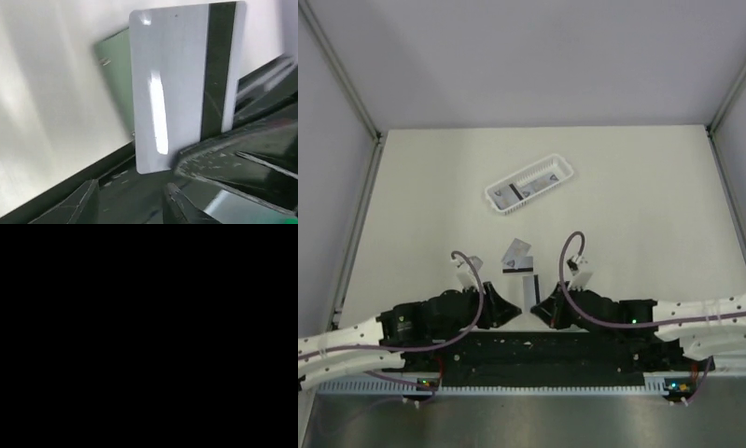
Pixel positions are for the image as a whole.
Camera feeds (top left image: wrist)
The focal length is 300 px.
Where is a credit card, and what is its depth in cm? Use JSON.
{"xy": [180, 82], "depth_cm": 14.6}
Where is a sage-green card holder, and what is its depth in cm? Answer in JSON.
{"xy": [117, 71], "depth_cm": 26.7}
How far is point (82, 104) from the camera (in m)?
0.25
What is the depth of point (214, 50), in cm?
14.1
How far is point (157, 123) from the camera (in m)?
0.15
